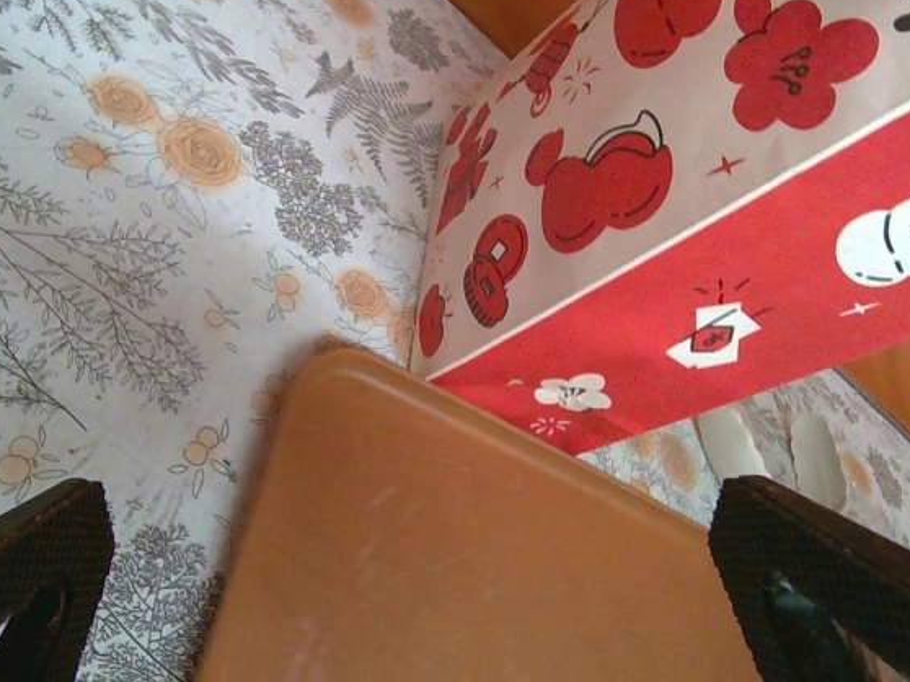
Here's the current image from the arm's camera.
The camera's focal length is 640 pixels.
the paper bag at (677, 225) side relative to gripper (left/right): right
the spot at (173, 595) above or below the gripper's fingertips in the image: below
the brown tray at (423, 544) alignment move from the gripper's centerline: 7 millimeters right; 146 millimeters down
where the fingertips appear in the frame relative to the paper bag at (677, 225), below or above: below
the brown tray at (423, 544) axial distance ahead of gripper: 124 millimeters
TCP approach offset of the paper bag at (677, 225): 120 millimeters
